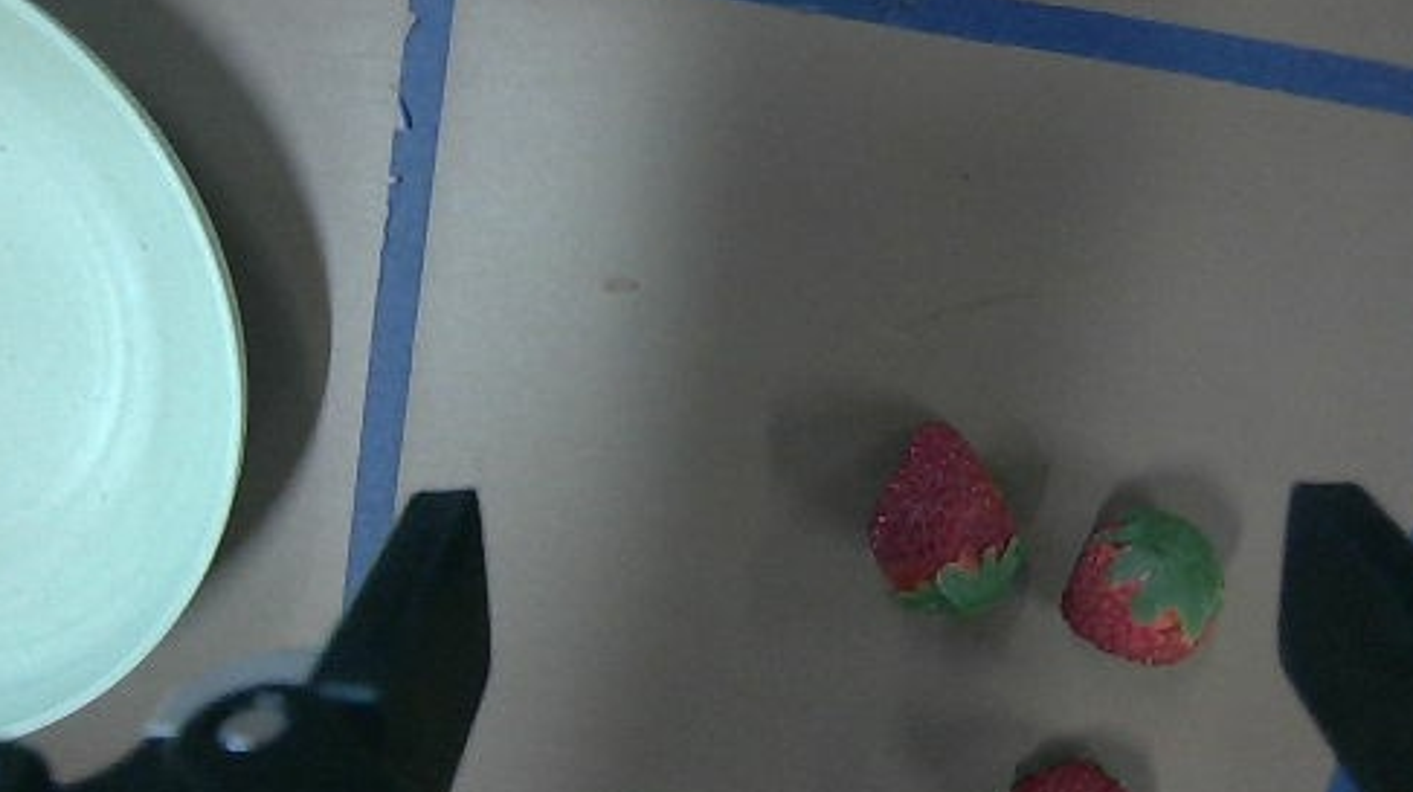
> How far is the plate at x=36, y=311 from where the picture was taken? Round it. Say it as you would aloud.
thirty centimetres
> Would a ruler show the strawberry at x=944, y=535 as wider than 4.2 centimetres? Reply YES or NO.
NO
